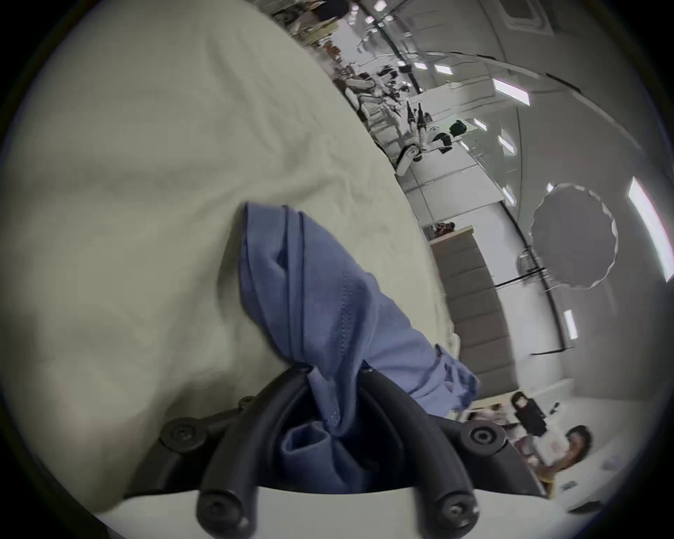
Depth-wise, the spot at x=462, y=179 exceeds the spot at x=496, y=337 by 1.92 metres.
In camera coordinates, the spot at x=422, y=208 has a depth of 3.11 metres.
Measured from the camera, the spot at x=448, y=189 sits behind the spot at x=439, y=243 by 1.50 metres.
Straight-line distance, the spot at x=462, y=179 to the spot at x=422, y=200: 0.83 metres.
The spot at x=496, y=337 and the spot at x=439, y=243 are 0.81 metres apart.
